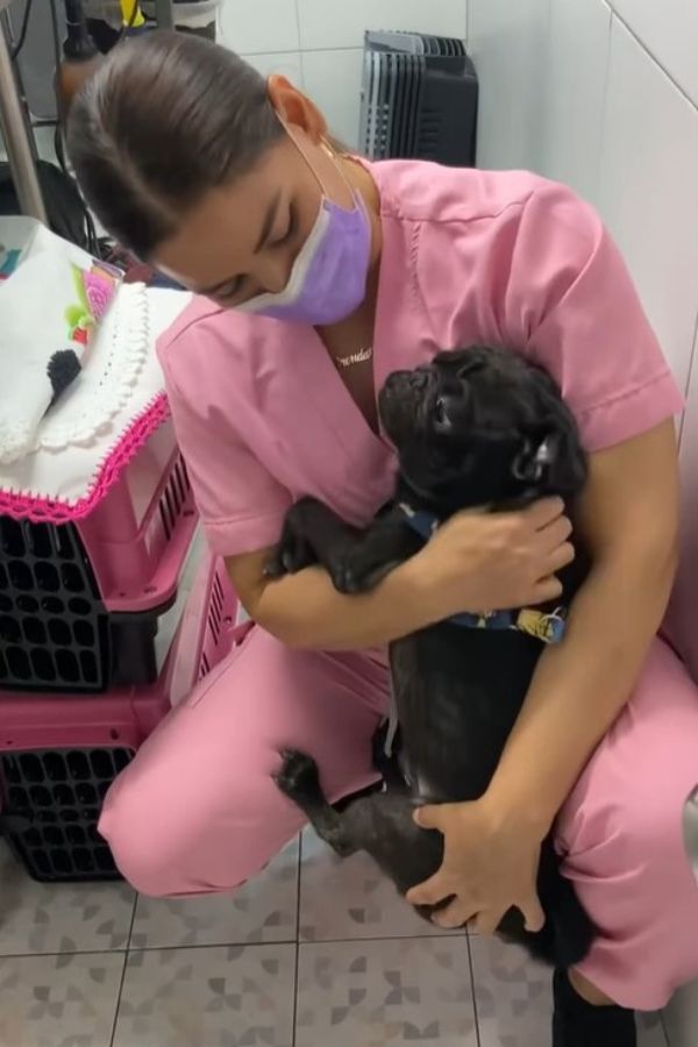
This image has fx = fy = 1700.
Looking through the camera, the pink scrub top is about 1.47 metres away.
From the lens, the purple face mask is about 1.38 metres away.
The mask ear loop appears at a camera distance of 1.40 metres.
Along the optical axis, the point at (266, 585) is offset behind the point at (159, 50) by 0.26 metres.
The straight-line distance between the mask ear loop at (330, 156) and the purple face mask at (325, 270) is 0.10 metres.
Comparing the point at (408, 190) and the point at (55, 641), the more distant object is the point at (55, 641).
